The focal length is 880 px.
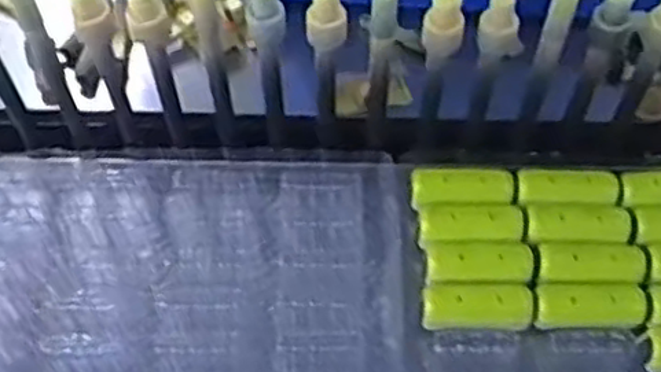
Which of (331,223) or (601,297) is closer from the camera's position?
(601,297)

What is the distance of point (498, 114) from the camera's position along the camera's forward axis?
2.244 feet

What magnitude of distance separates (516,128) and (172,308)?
0.301m

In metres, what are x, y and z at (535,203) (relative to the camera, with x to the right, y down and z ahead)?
(0.158, 0.014, 0.669)

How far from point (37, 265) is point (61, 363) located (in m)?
0.083

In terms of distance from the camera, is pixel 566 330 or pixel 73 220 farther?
pixel 73 220

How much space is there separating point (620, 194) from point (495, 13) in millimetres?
192

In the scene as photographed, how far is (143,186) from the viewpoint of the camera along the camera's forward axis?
703 mm

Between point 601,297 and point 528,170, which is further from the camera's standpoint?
point 528,170

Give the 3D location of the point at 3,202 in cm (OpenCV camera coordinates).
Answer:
(-25.2, 1.3, 69.0)

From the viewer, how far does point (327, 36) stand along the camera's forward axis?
596mm

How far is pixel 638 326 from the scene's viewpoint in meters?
0.611

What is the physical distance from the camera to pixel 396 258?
0.673 meters

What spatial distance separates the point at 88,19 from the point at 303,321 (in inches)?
10.12

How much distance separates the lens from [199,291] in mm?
657

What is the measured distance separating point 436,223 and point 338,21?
0.168 metres

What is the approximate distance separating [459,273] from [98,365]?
0.266 m

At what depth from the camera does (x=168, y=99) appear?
671 mm

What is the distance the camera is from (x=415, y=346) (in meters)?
0.644

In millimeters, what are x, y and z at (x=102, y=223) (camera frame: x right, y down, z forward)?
(-175, 29, 683)

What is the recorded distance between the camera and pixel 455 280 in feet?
2.063
